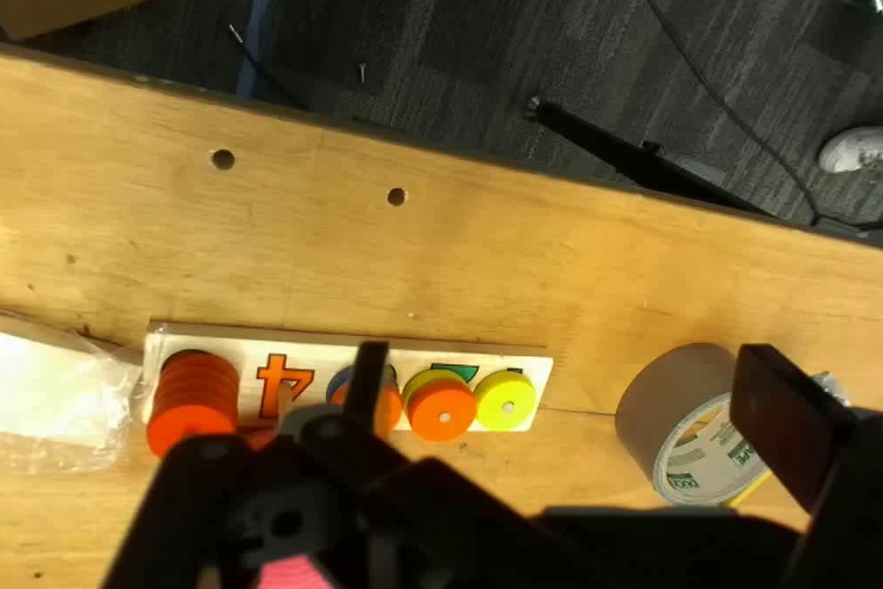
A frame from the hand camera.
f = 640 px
Question: How wide do my fingers need to spread to hold the yellow disc at (x=504, y=392)? Round it.
Answer: 0.03 m

Question: Need depth of the grey tape roll at (x=704, y=467) from the camera. Round it.
Answer: 0.43 m

Question: What's the 3D distance the grey tape roll at (x=704, y=467) to the yellow disc at (x=504, y=392)? Round it.
Answer: 0.17 m

